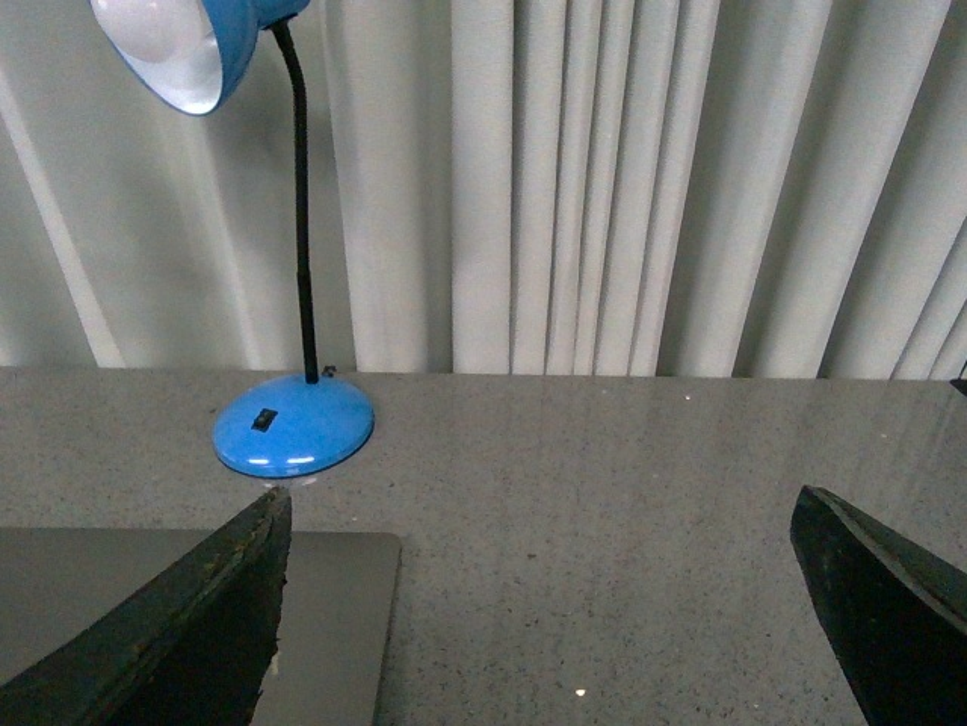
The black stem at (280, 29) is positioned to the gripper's left.
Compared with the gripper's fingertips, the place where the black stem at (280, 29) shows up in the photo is higher.
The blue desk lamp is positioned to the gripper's left.
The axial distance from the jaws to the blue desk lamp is 344 mm.
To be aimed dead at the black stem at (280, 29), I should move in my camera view up.
